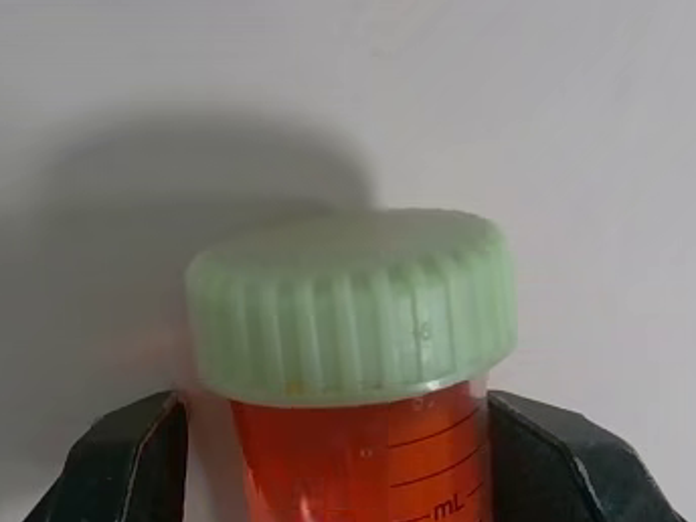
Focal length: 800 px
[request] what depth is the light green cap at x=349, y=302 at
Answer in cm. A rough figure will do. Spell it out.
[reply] Eight centimetres.
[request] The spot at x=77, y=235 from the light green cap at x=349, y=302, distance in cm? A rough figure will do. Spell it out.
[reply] Four centimetres.
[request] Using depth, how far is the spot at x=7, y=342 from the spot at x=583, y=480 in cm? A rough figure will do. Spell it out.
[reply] Seven centimetres.
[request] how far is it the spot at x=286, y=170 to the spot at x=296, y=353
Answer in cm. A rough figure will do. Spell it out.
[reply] Three centimetres.
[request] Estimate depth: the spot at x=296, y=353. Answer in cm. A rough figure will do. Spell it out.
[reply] Eight centimetres.
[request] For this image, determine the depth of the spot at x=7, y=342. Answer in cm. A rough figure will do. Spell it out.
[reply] Nine centimetres.
